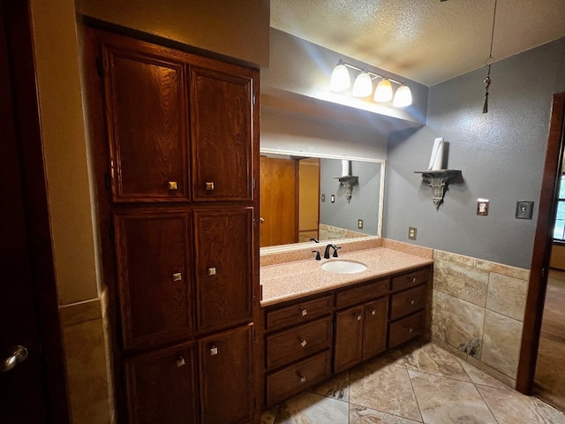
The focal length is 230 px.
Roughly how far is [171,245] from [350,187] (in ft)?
6.27

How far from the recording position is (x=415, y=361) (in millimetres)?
1948

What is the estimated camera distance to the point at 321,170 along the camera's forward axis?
2.24 metres

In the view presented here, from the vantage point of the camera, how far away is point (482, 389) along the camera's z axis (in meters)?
1.68

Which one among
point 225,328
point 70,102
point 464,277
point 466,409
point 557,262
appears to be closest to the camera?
point 70,102

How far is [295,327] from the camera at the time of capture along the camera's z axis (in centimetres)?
146

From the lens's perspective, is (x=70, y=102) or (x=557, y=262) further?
(x=557, y=262)

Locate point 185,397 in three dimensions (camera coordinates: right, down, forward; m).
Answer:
(-0.47, 0.91, 1.12)

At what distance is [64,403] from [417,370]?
222 cm

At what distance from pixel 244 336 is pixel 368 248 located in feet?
5.53

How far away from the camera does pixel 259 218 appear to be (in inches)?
48.3

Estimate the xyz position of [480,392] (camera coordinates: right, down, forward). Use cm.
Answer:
(143, 131, 165)

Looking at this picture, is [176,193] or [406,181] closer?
[176,193]

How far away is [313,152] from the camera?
202 centimetres

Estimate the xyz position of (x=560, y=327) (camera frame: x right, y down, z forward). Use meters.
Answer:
(3.04, 1.26, 2.50)

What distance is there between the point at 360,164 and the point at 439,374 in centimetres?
193

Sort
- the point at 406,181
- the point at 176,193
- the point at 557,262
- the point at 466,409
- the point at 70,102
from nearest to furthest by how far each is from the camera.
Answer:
1. the point at 70,102
2. the point at 176,193
3. the point at 466,409
4. the point at 406,181
5. the point at 557,262

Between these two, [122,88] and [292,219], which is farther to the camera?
[292,219]

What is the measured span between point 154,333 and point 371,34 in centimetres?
203

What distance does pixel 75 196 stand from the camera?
0.79 m

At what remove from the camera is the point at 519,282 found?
164cm

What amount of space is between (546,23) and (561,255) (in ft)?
16.0

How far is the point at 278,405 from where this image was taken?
5.10 feet
